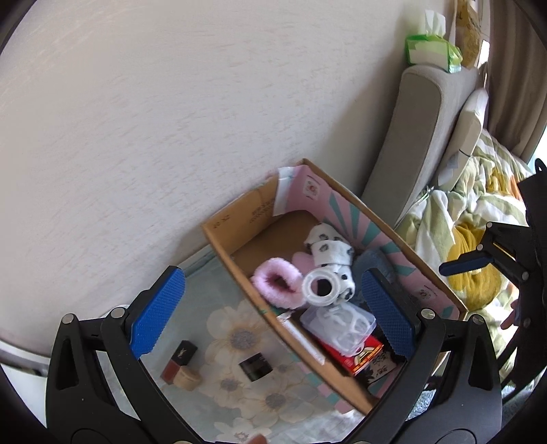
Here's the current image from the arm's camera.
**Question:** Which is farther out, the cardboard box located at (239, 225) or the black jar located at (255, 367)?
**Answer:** It would be the cardboard box.

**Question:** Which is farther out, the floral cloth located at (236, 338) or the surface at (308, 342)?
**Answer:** It would be the floral cloth located at (236, 338).

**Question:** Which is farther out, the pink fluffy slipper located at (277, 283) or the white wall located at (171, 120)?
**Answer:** It would be the pink fluffy slipper.

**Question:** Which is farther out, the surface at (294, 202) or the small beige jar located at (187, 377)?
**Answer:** It would be the surface at (294, 202).

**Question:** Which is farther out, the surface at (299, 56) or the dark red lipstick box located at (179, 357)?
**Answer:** It would be the dark red lipstick box located at (179, 357).

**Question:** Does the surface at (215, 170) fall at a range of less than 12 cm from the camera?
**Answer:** no

